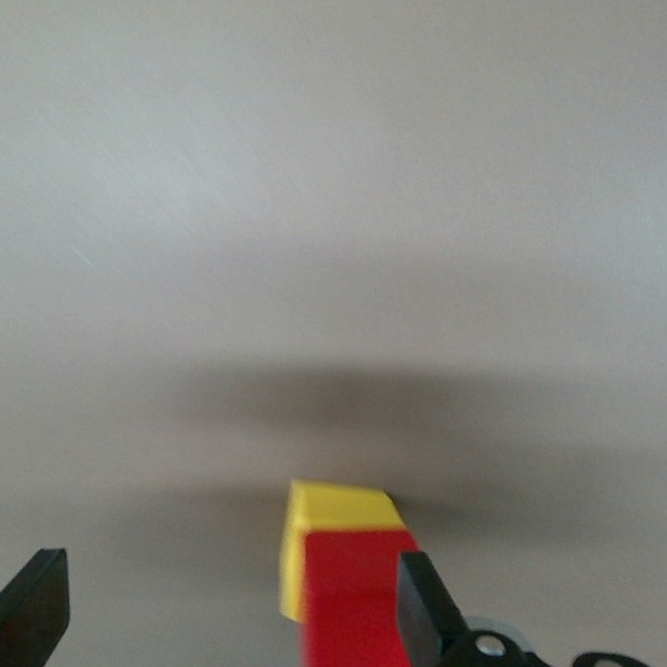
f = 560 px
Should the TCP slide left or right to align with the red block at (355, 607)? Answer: right
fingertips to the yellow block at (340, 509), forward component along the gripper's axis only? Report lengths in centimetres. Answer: 9.9 cm
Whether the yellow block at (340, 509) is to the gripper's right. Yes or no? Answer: yes
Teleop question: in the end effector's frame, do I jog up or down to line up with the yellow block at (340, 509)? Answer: down
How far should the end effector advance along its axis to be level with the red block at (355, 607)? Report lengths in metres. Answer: 0.033 m
